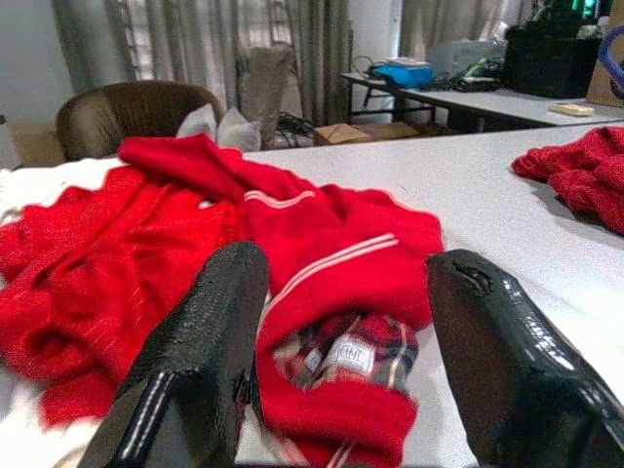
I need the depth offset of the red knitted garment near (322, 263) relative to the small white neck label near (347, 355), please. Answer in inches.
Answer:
2.2
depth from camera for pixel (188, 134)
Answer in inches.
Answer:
52.0
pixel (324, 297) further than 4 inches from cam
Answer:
yep
